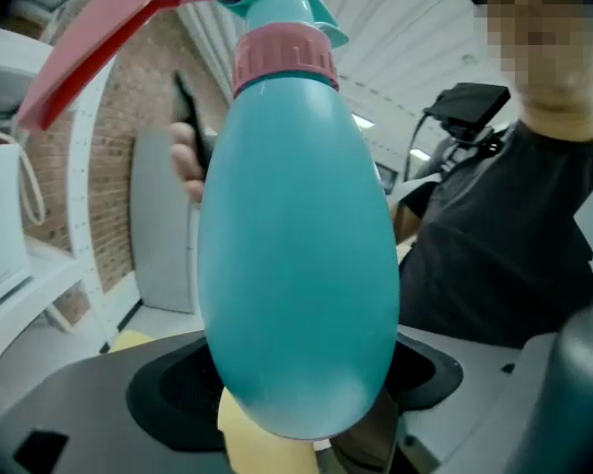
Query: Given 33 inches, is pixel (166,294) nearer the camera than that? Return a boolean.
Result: False
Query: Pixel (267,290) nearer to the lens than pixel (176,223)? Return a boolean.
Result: True
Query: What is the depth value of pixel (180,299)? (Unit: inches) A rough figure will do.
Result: The distance from the camera to pixel (180,299) is 49 inches.
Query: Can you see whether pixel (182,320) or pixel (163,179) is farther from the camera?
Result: Of pixel (182,320) and pixel (163,179), the camera is farther from pixel (182,320).
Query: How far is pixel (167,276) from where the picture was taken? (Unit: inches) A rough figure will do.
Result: In camera coordinates, pixel (167,276) has a depth of 46 inches.
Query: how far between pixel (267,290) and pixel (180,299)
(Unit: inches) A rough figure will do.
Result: The vector from pixel (267,290) to pixel (180,299) has a length of 65 inches.
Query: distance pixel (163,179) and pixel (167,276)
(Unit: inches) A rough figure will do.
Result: The vector from pixel (163,179) to pixel (167,276) has a length of 30 inches.
